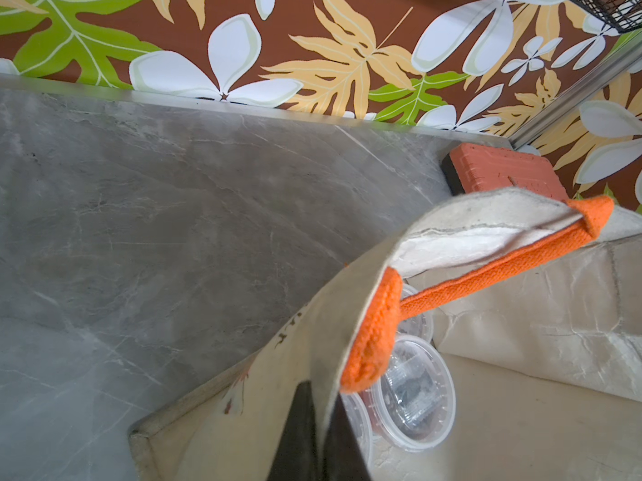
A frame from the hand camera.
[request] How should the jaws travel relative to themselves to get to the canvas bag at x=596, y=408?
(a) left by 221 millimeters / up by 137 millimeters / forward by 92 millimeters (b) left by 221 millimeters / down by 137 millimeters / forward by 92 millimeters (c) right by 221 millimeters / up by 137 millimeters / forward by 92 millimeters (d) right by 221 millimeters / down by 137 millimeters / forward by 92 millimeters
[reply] d
